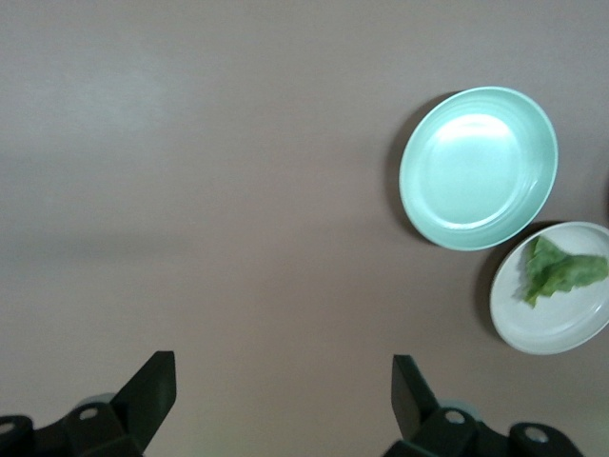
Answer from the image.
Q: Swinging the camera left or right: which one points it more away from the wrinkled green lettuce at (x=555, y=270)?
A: left
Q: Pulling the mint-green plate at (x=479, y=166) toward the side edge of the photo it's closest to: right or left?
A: right
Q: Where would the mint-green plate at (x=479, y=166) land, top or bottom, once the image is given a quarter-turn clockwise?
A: bottom
